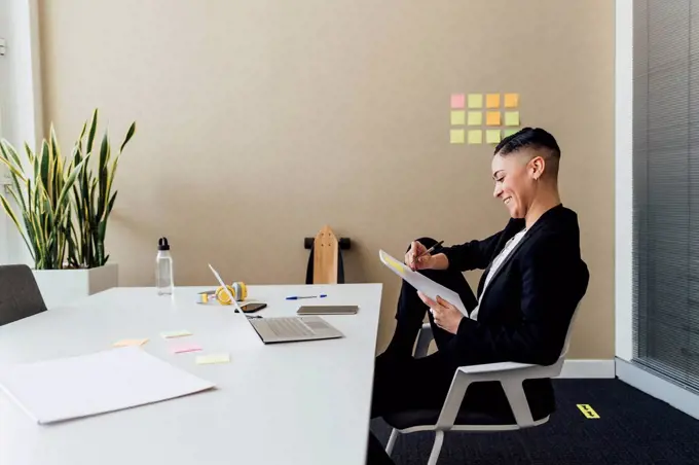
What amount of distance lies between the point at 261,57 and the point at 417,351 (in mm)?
2224

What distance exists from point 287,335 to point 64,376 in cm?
53

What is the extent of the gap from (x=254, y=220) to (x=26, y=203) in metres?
1.27

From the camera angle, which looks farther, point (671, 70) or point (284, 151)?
point (284, 151)

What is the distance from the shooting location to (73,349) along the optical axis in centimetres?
142

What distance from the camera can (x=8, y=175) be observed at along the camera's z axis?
3.54m

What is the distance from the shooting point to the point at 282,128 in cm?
361

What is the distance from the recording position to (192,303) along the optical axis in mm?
2090

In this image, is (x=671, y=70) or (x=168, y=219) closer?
(x=671, y=70)

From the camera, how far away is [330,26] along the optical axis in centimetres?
358

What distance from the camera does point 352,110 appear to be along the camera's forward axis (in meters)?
3.60

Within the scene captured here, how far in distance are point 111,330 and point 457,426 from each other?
946 mm

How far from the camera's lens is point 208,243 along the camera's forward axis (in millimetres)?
3658

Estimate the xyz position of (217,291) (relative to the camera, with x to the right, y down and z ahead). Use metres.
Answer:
(-0.46, 0.21, 2.14)

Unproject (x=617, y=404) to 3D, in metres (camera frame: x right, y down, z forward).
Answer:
(1.35, 0.87, 3.09)

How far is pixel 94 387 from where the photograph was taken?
1090 mm

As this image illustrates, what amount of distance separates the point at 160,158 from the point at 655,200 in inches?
109

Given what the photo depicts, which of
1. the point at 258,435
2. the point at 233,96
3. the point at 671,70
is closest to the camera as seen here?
the point at 258,435

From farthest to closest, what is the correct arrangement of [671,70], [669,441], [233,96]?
[233,96]
[671,70]
[669,441]

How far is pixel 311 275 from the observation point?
3.52 metres

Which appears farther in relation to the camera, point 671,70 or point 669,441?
point 671,70

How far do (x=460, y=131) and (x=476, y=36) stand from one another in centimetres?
55

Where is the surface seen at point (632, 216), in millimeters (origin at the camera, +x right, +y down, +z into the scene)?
(1582, -89, 3436)
